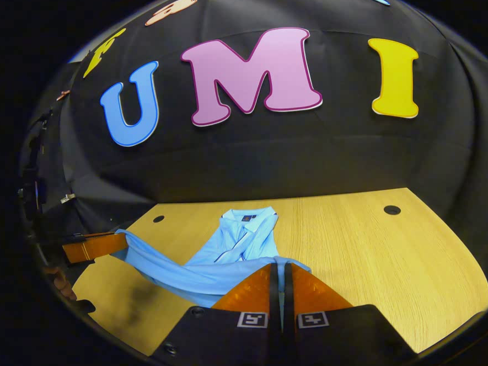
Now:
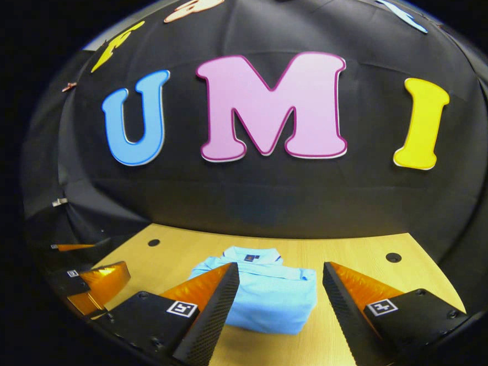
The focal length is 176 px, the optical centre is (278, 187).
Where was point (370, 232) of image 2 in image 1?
[365, 187]
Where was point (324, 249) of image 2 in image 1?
[320, 204]
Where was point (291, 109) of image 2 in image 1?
[266, 72]
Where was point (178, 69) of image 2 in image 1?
[165, 58]
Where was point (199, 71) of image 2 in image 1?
[183, 56]
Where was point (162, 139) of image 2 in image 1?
[158, 116]
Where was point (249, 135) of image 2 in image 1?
[232, 99]
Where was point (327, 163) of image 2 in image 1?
[306, 114]
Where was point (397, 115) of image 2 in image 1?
[368, 70]
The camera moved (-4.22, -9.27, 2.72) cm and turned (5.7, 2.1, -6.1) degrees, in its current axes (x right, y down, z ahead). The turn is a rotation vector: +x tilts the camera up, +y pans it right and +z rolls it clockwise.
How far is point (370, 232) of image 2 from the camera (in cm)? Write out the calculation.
In image 1: (365, 187)
Lens distortion: too large to triangulate
Depth by eye: about 53.9 cm
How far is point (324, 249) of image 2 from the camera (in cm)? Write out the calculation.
In image 1: (320, 204)
Lens distortion: too large to triangulate
Depth by eye: about 50.5 cm
